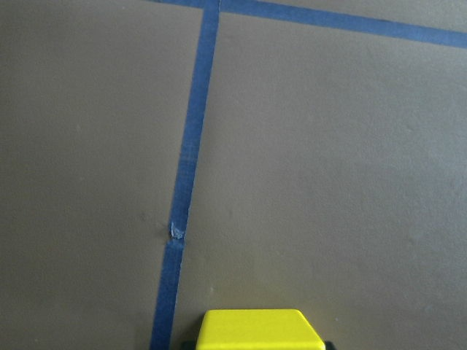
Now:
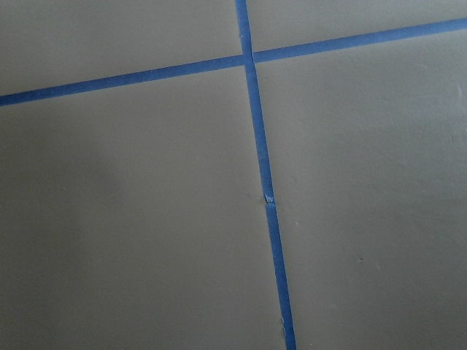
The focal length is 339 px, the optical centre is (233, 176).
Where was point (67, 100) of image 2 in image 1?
out of view
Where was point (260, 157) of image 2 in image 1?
[184, 158]
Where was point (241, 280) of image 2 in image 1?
out of view
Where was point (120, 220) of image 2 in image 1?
out of view
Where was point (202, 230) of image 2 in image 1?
[40, 255]
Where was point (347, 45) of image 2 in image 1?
[367, 30]
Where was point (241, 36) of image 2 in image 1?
out of view
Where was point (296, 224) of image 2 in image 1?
[210, 291]
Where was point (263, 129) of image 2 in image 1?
[203, 114]
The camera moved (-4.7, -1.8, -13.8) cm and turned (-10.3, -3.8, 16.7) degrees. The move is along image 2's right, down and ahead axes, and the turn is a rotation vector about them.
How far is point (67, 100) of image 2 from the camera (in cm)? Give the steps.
Match in image 1: out of view, so can't triangulate
Estimated depth ≈ 32.4 cm
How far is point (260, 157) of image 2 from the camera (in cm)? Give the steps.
Match in image 1: (184, 158)
Lens distortion: small
With the camera's turn undone = (184, 158) rotated by (10.3, 3.8, -16.7) degrees = (194, 109)
Parallax in x = 194 − 260 = -66 px
Pixels from centre = 194 − 233 = -39 px
Depth = (focal length × move right − pixels from centre × move ahead) / parallax = (339 × (-4.7) − (-39) × (-13.8)) / (-66) = (-1593.3 − 538.2) / (-66) = -2131.5 / (-66) = 32.3 cm
